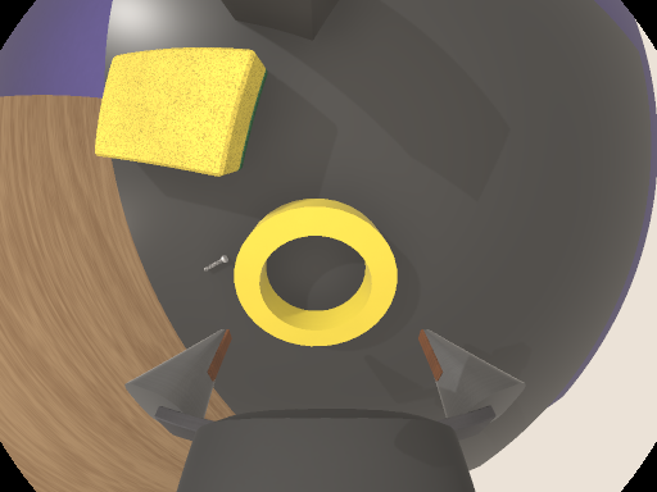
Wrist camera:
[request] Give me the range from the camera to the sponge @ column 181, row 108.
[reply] approximately 9.6 cm
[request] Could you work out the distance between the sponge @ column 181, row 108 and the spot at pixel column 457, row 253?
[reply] approximately 21.9 cm
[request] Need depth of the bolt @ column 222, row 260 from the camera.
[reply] approximately 16.6 cm
